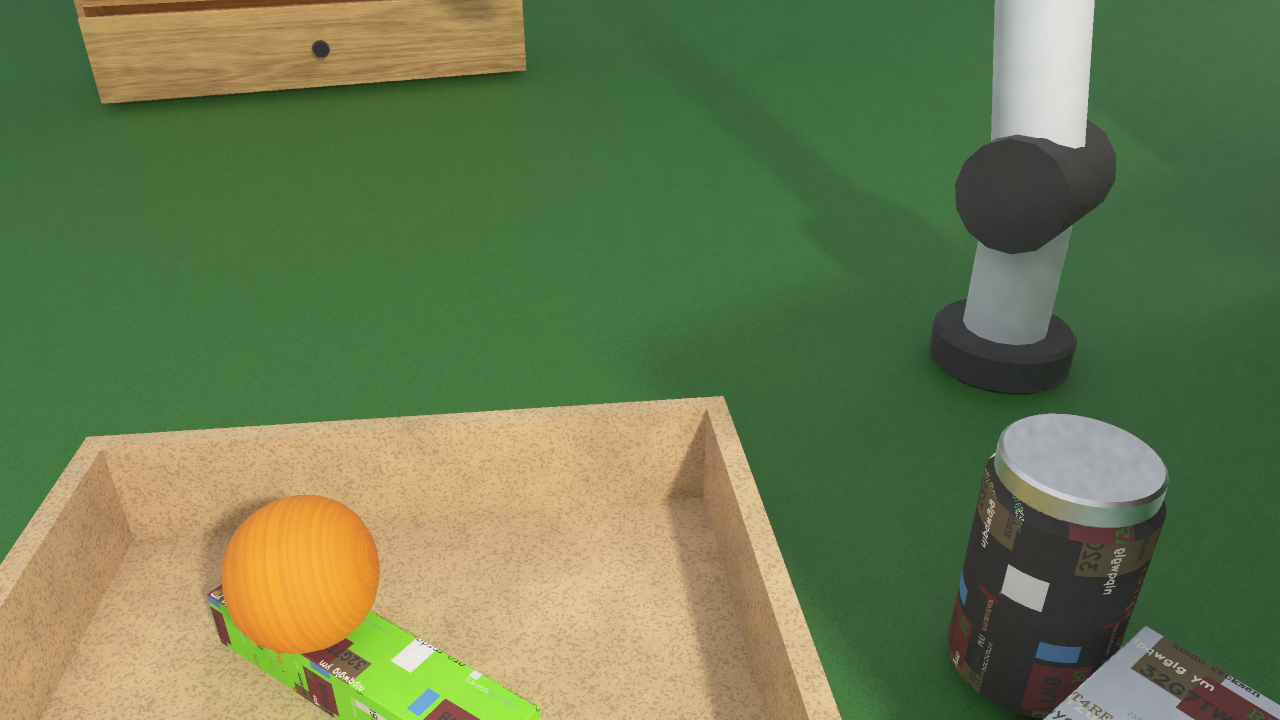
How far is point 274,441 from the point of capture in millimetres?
591

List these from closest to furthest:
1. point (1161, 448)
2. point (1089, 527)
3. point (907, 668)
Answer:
point (1089, 527) → point (907, 668) → point (1161, 448)

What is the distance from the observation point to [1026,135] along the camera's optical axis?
69.7 cm

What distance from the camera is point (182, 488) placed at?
0.60 meters

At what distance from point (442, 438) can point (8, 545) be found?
29.1 cm

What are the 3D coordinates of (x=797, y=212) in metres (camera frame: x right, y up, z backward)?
(0.185, 0.174, -1.122)

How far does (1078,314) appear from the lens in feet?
2.94

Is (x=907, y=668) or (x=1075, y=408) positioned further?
(x=1075, y=408)

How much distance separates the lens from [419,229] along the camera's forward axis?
1.08 metres

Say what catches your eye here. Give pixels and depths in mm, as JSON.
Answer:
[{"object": "jar", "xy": [1054, 558], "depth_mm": 442}]

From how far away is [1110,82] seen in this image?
165.6 cm

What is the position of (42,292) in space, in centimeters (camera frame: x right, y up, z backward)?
(-58.7, 6.6, -93.7)

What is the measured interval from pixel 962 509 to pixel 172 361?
2.139ft

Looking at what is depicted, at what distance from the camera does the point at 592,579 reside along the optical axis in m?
0.58

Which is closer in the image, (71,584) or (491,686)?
(491,686)

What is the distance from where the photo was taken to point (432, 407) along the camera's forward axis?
2.481 feet

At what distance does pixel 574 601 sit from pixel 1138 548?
0.993 ft

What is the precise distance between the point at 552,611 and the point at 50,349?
1.856ft
